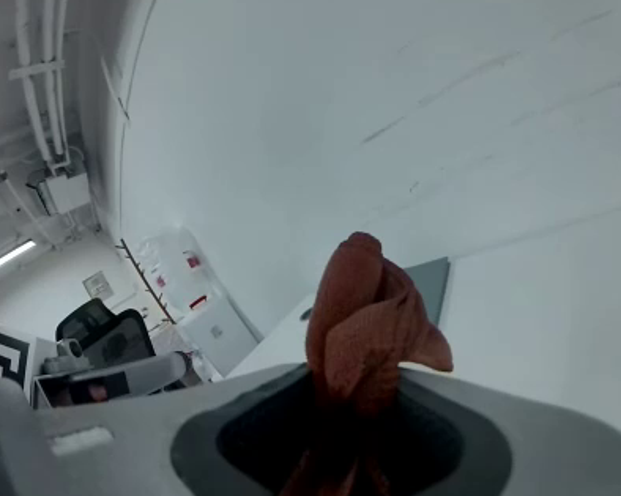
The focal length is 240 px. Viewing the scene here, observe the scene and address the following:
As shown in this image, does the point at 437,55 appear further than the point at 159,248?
No

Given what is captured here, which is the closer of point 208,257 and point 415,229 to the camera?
point 415,229

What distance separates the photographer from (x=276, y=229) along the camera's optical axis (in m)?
0.798

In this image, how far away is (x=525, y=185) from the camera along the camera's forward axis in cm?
32.2

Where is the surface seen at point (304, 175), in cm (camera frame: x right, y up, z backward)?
(-1.7, 19.6, -62.9)

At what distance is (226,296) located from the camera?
4.352ft

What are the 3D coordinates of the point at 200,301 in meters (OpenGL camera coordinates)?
(-0.625, -0.301, -1.290)

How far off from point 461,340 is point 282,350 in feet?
1.297

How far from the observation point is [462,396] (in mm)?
64

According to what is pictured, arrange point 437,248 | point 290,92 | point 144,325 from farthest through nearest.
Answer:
point 144,325
point 290,92
point 437,248

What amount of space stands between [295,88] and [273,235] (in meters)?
0.466

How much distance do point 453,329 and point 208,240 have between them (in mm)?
1144

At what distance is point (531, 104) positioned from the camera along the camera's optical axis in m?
0.262

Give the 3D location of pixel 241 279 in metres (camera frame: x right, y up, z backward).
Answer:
(-0.329, -0.150, -1.123)

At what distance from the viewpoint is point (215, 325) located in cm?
124.3

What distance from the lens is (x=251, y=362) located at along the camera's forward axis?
0.558m

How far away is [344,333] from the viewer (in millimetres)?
94

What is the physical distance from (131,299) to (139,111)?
383.2 centimetres

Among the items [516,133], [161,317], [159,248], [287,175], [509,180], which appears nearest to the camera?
[516,133]

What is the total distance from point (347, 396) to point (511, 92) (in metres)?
0.494

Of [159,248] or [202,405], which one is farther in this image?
[159,248]

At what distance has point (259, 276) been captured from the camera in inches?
39.53

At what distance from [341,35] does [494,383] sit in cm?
65.4
